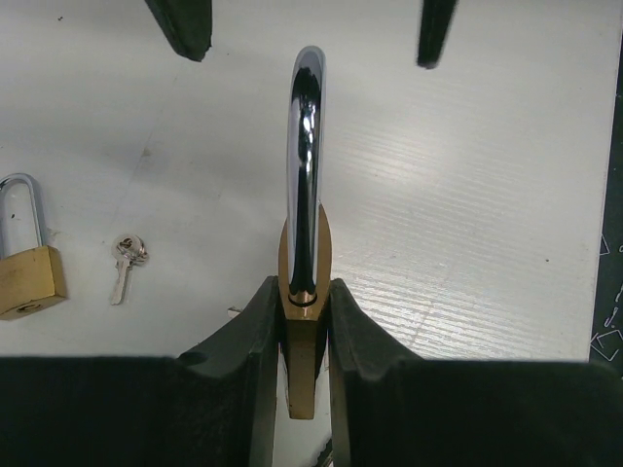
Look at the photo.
The surface at [59, 277] has a depth from the camera of 177 mm.
Looking through the camera, the surface at [140, 238] is about 187 mm away.
Between the surface at [295, 438] and the surface at [381, 35], the one lying at greater depth is the surface at [381, 35].
Along the camera's viewing axis, the surface at [151, 215] is 190 mm out.
Seen from the camera, the surface at [120, 98] lies at a depth of 207 mm.
The surface at [103, 109] lies at roughly 206 mm from the camera.
